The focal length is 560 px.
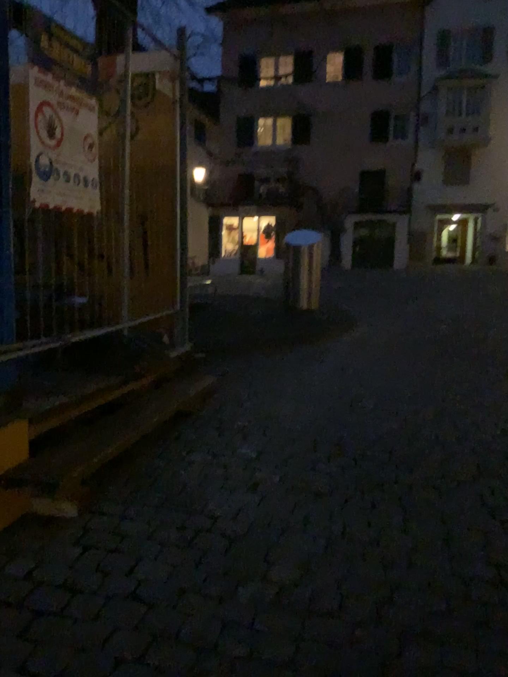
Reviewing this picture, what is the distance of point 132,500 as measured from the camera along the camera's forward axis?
2.64 meters

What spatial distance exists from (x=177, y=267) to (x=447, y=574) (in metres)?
3.03

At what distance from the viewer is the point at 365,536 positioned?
244 centimetres

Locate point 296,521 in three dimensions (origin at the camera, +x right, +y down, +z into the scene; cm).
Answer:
(20, 86, 255)

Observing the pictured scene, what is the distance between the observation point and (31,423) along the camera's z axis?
2609mm

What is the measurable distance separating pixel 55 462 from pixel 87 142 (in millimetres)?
1623

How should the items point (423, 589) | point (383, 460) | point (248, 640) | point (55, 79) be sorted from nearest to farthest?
point (248, 640) < point (423, 589) < point (55, 79) < point (383, 460)

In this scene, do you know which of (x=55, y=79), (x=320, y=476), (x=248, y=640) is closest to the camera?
(x=248, y=640)

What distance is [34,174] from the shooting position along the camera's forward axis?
2.56 meters

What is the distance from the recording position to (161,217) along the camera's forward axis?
411 centimetres

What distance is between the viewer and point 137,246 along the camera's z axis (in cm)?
366

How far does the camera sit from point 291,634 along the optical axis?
1850 millimetres

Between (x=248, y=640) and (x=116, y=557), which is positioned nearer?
(x=248, y=640)

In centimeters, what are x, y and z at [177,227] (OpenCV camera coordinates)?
(-58, -80, 436)

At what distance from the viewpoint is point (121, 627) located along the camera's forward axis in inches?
72.4

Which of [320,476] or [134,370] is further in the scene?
[134,370]

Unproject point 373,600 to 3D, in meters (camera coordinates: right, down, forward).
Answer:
(0.43, 0.97, 2.03)

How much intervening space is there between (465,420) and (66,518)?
109 inches

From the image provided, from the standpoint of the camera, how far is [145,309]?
3846mm

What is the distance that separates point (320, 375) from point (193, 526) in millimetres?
2588

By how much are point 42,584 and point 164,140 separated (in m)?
3.04

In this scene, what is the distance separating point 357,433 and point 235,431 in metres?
0.78

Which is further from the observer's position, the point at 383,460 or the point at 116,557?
the point at 383,460
